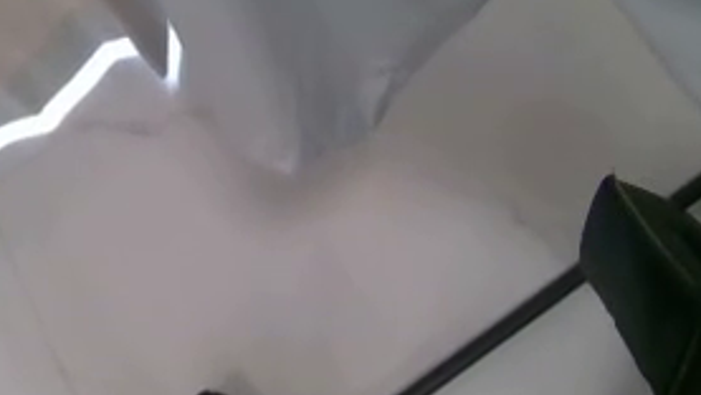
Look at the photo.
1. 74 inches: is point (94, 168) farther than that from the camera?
No.
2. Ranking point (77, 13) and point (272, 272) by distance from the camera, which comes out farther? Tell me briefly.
It's point (77, 13).
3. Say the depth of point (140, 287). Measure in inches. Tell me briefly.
The depth is 38.6 inches.
